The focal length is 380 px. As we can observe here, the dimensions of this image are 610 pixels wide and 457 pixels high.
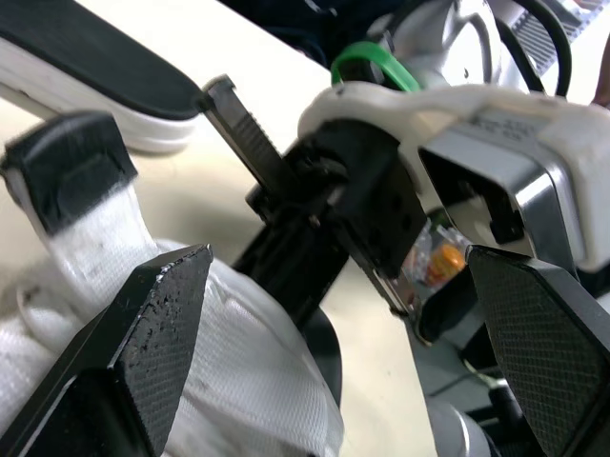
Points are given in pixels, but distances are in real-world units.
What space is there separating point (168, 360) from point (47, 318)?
0.107ft

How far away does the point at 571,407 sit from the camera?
0.06 metres

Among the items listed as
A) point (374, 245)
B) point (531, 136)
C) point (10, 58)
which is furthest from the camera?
point (10, 58)

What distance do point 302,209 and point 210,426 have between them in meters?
0.07

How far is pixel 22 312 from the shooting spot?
3.21 inches

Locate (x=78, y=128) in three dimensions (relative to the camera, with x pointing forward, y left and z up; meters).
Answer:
(0.079, 0.049, 0.022)

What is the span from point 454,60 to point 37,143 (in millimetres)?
142

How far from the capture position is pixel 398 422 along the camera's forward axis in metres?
0.19

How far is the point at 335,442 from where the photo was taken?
107mm

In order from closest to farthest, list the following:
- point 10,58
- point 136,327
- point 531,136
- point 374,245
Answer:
point 136,327 → point 531,136 → point 374,245 → point 10,58

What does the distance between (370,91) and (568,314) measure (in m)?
0.09

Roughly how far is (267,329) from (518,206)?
72 millimetres

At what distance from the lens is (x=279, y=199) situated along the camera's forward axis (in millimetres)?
139

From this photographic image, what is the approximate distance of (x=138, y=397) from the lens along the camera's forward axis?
61 mm

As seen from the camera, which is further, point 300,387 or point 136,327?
point 300,387

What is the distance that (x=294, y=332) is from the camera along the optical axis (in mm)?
113

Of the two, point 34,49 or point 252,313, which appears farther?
point 34,49

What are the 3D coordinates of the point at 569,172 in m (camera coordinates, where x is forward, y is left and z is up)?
(0.084, -0.059, 0.013)

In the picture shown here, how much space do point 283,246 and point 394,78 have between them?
2.79 inches

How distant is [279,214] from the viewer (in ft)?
0.43

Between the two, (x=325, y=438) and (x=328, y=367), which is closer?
(x=325, y=438)

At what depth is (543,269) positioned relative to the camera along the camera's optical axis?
76 mm

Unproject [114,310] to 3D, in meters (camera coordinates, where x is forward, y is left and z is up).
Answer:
(0.064, 0.033, -0.014)
